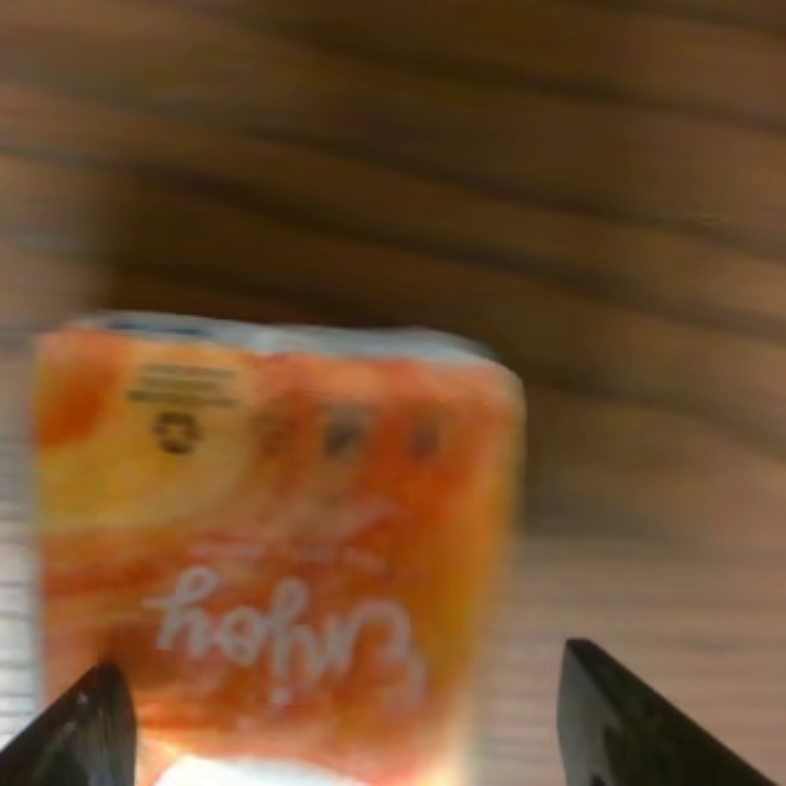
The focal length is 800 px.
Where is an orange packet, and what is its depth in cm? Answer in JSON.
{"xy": [272, 587], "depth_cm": 9.7}
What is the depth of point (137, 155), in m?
0.106
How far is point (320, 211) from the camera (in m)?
0.109
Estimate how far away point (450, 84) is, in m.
0.106
